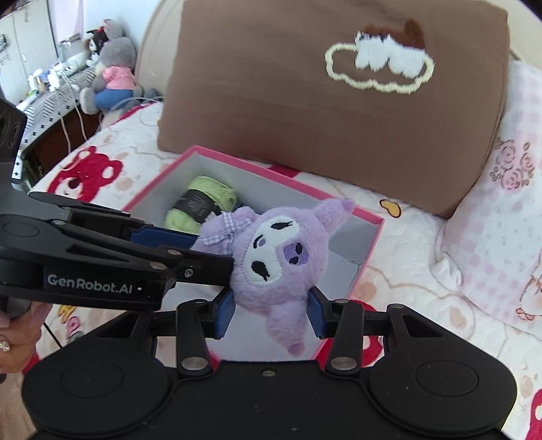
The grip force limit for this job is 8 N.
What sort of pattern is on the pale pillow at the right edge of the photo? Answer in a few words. Pink flowers
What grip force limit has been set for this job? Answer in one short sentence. The grip force limit is 8 N.
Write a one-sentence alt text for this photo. A black robotic gripper reaches over a bed towards a soft toy above an open box, with a large pillow behind.
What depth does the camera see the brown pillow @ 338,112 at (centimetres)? 31.8cm
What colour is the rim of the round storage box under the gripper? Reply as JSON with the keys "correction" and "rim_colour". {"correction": "The box is rectangular, not round", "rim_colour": "red"}
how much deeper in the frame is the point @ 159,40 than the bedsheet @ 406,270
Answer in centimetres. 27.0cm
